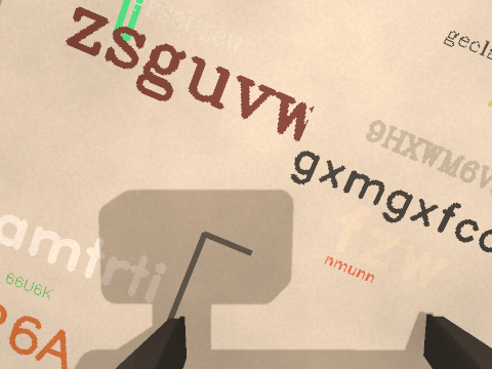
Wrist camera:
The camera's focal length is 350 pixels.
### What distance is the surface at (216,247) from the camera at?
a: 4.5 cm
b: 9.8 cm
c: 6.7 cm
b: 9.8 cm

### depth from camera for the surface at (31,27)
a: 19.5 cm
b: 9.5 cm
b: 9.5 cm

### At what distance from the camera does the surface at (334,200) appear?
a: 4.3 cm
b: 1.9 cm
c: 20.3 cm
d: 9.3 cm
d: 9.3 cm

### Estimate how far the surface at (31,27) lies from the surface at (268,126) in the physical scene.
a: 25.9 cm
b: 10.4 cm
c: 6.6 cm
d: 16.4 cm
c: 6.6 cm

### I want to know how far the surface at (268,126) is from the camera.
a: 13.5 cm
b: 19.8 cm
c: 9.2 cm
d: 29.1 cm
c: 9.2 cm

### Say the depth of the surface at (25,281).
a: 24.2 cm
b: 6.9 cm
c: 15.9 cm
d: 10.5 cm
d: 10.5 cm

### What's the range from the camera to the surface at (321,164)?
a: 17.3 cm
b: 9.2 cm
b: 9.2 cm

